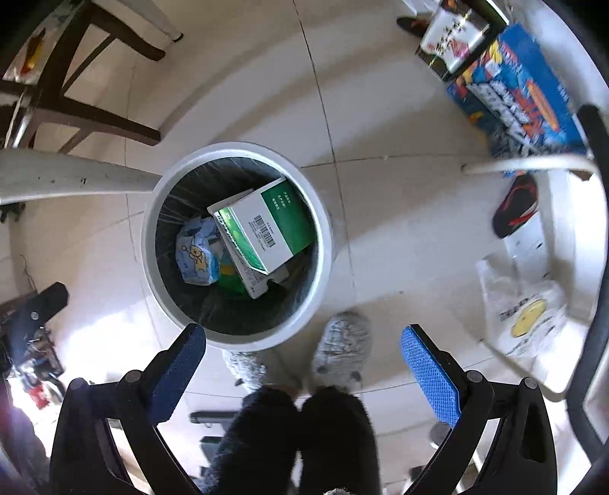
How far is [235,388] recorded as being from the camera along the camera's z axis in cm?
59.6

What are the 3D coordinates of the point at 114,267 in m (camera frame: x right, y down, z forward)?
(-0.611, 0.028, 0.578)

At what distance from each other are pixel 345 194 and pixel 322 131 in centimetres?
15.0

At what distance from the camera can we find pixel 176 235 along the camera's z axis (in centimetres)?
30.7

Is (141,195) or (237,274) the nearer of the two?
(237,274)

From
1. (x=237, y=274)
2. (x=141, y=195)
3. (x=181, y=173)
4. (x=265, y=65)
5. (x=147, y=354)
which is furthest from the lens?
(x=147, y=354)

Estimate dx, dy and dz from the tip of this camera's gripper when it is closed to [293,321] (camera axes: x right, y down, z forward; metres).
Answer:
(-0.012, 0.033, 0.122)

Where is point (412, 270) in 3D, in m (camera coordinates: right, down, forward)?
(0.248, 0.027, 0.492)

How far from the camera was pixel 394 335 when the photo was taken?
0.522 m

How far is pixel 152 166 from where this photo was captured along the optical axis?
50.9cm

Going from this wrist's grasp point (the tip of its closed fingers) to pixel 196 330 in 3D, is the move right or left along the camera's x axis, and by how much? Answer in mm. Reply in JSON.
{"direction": "left", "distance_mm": 50}

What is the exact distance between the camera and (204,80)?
1.491 ft

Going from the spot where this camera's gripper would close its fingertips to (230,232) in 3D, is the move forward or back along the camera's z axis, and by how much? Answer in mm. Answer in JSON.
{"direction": "forward", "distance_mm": 140}

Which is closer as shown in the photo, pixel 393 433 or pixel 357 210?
pixel 357 210

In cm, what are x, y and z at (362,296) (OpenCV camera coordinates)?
(13.5, 8.4, 51.3)

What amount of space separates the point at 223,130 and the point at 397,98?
0.421 metres

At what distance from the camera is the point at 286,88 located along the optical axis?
446 mm

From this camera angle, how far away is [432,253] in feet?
1.575

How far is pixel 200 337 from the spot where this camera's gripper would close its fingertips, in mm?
58

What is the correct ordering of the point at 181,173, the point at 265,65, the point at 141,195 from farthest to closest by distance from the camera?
1. the point at 141,195
2. the point at 265,65
3. the point at 181,173

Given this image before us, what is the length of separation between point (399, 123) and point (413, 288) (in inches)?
15.07

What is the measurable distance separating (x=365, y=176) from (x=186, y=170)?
361 mm

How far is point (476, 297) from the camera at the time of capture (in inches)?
19.07

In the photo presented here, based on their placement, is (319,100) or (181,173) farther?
(319,100)

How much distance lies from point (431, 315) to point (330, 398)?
0.309m

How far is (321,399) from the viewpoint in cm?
44.1

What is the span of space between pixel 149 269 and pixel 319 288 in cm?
22.4
